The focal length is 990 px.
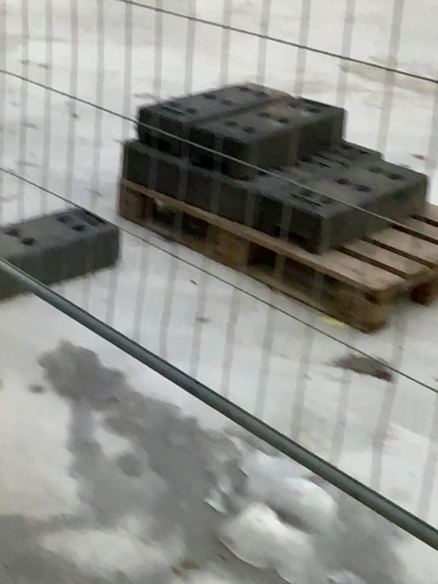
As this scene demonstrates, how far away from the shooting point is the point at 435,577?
7.08ft

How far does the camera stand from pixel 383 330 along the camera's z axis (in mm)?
3136

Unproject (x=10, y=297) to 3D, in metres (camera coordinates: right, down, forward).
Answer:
(-0.65, 0.02, 3.06)

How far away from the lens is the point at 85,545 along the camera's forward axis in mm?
2147

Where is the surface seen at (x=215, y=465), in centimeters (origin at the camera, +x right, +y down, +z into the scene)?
(-1, 41, 241)

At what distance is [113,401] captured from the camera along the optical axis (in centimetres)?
262

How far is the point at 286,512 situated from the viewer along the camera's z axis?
7.51ft

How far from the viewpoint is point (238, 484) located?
2361 mm

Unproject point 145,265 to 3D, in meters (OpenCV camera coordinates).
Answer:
(-0.25, -0.09, 3.34)

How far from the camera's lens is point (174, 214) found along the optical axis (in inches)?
137

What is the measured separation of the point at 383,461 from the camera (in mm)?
2535

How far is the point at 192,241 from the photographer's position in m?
3.46
